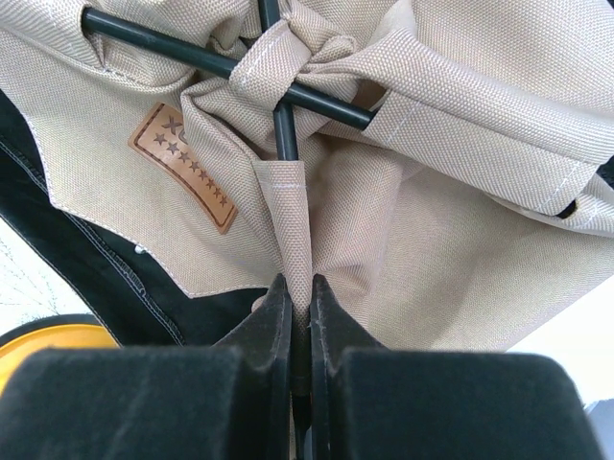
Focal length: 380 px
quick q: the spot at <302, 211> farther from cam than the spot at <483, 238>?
No.

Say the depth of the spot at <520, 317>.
16.0 centimeters.

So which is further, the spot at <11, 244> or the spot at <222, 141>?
The spot at <11, 244>.

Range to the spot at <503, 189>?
11.2 centimeters.

